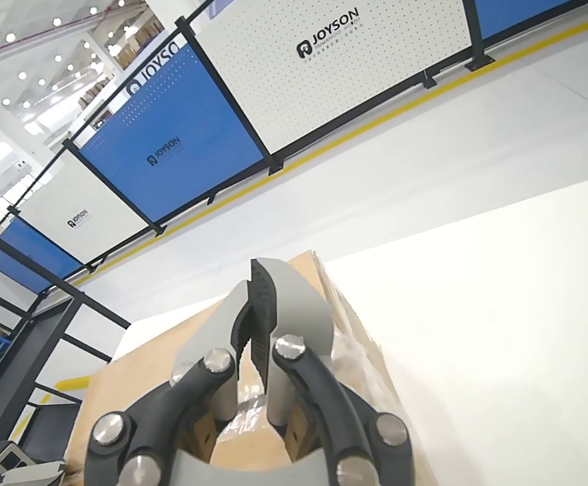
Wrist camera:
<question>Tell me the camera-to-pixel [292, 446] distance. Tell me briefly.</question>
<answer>Looks like 0.08 meters.</answer>
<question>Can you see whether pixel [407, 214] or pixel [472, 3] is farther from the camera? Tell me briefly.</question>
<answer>That would be pixel [472, 3].</answer>
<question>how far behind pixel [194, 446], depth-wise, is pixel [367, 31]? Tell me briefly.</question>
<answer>Estimated 1.75 meters.</answer>
